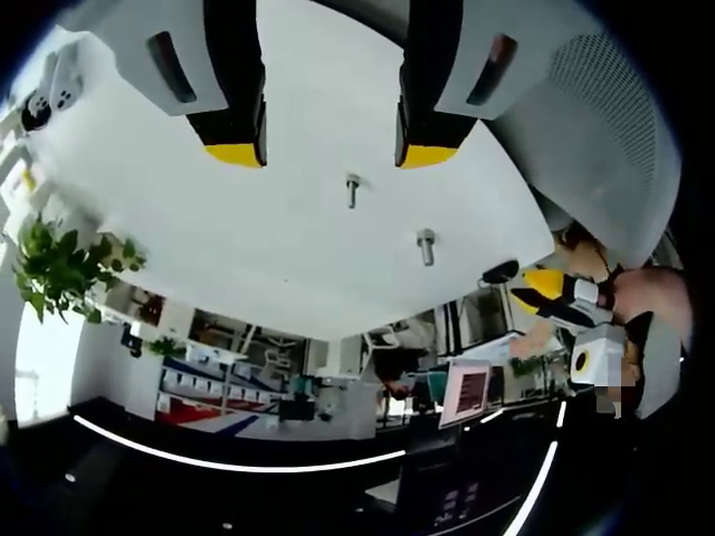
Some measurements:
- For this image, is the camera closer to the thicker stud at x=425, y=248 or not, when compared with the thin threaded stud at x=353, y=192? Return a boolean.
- false
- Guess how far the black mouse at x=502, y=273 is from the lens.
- 50.0cm
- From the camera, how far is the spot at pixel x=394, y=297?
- 69.3cm
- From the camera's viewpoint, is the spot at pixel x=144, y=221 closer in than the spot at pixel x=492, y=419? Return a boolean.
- true
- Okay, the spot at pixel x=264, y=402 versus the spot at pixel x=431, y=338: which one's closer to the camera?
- the spot at pixel x=431, y=338
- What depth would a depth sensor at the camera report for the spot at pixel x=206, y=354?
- 271.9cm
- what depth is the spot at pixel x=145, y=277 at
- 72.3cm
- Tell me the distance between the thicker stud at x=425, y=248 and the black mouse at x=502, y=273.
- 27.7cm
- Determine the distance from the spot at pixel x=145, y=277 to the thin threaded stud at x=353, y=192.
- 91.2cm
